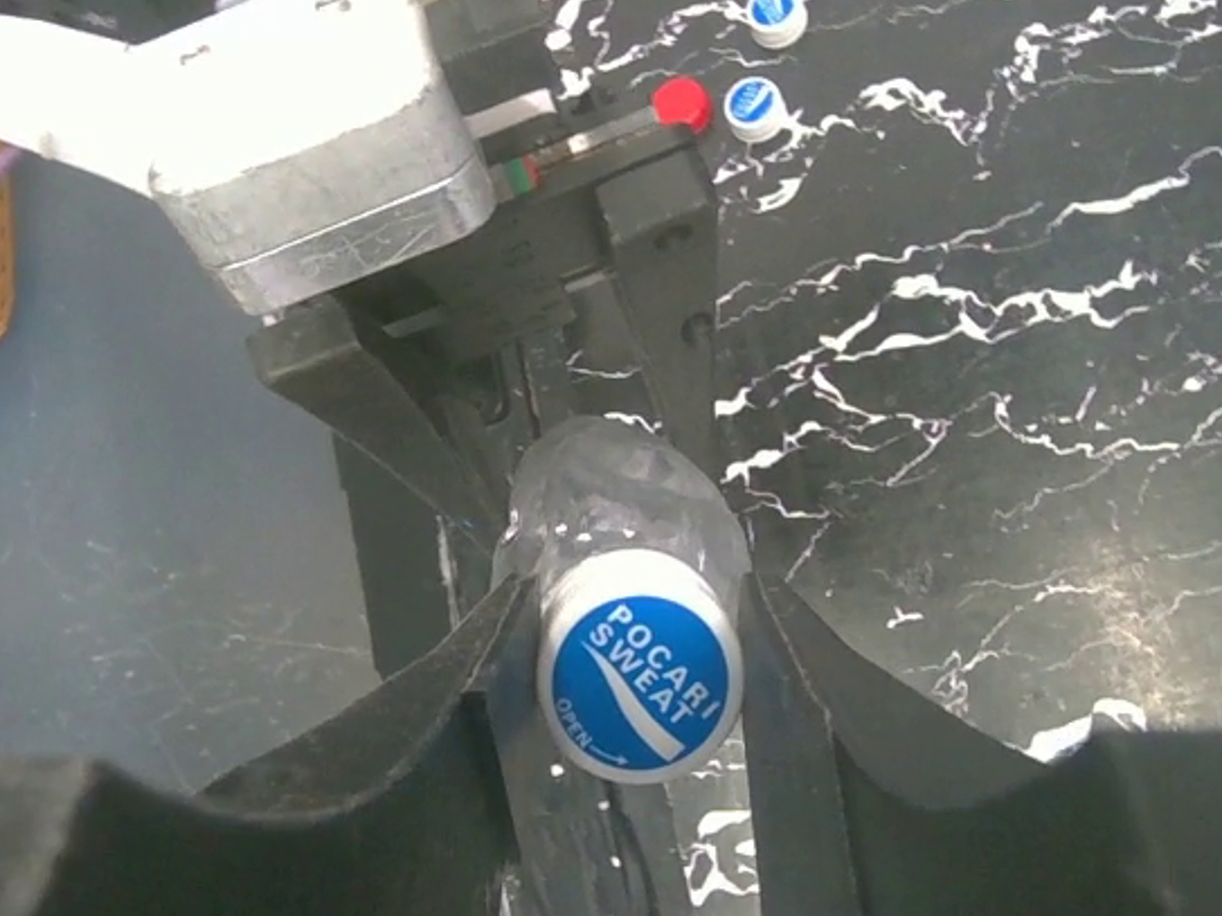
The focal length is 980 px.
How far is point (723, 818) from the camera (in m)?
0.458
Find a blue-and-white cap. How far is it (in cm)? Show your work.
Position in the image: (640, 662)
Opposite edges: (640, 548), (640, 782)
Span in the image = 782 − 548 = 234 px
Actual span ≈ 3.2 cm
Depth = focal length × actual span ÷ span in the image = 980 × 3.2 ÷ 234 = 13.4 cm
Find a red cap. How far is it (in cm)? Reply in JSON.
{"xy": [680, 100], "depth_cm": 53.0}
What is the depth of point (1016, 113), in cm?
47.7
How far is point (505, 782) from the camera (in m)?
0.107
